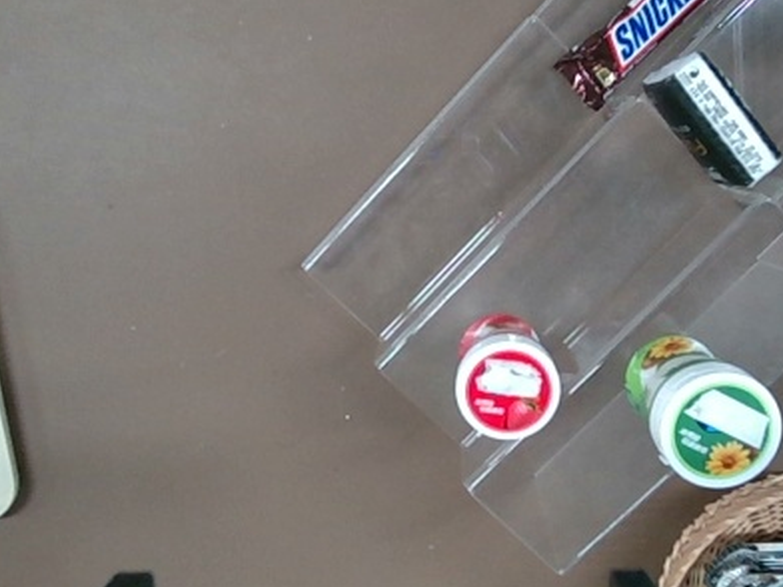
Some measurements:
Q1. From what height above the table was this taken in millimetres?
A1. 560

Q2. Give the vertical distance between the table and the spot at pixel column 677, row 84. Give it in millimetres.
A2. 140

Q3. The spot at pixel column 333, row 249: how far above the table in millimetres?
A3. 0

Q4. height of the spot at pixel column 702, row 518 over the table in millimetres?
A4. 17

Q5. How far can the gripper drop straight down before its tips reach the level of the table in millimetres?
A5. 418

